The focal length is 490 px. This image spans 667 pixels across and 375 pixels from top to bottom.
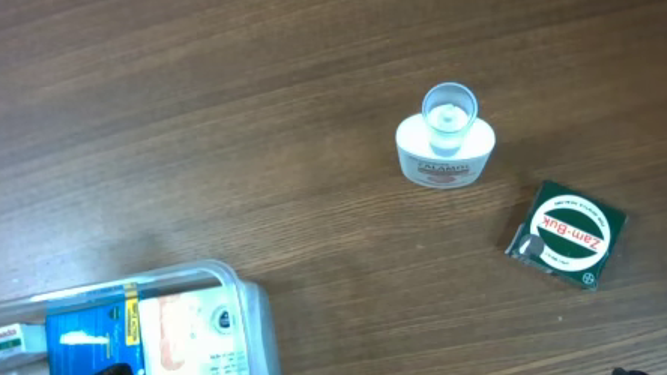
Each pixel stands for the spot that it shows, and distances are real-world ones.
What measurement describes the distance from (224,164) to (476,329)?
25.1cm

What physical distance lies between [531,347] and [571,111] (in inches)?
7.64

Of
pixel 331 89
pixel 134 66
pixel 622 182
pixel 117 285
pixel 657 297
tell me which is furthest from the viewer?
pixel 134 66

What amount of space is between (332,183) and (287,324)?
0.12 meters

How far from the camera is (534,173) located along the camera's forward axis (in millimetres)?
382

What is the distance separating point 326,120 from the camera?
1.393 feet

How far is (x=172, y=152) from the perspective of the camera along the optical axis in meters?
0.44

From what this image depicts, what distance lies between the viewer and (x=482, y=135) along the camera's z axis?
0.30 m

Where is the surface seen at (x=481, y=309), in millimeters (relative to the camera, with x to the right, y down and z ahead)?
(115, 95, 365)

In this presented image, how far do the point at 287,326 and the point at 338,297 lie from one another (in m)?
0.05

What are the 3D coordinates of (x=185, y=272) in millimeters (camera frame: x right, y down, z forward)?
(-119, 69, 408)

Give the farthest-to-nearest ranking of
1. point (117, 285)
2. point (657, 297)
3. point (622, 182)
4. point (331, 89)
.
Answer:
point (331, 89), point (117, 285), point (622, 182), point (657, 297)

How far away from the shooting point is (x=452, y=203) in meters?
0.39

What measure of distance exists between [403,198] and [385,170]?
0.03 metres

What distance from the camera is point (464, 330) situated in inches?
14.33

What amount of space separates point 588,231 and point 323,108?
0.773 feet

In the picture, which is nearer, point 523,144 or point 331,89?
point 523,144

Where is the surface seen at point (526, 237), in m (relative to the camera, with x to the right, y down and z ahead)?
(0.143, 0.037, 0.348)

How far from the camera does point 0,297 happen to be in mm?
442

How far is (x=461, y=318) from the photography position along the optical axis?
1.202 ft

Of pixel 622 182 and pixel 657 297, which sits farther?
pixel 622 182

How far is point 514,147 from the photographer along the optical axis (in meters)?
0.39

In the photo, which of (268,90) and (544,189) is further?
(268,90)
